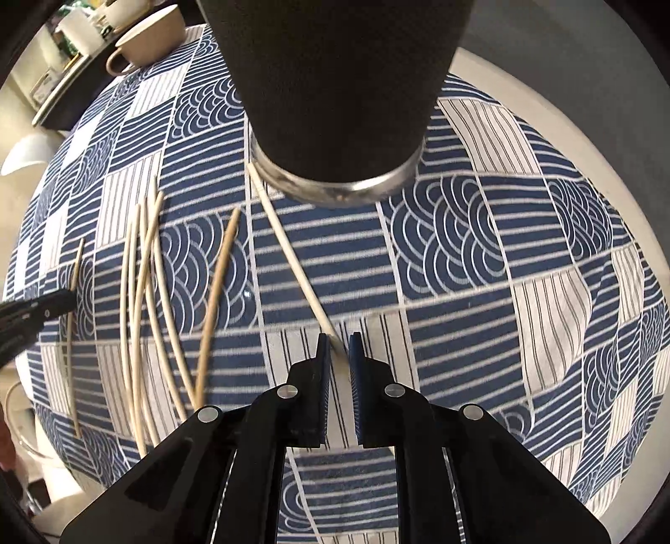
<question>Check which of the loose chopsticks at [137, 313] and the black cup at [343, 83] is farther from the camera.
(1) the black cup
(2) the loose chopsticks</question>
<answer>2</answer>
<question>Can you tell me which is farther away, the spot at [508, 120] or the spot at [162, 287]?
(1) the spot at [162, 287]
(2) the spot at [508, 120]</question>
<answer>2</answer>
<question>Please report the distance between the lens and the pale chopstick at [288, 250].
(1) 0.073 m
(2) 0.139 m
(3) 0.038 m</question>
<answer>2</answer>
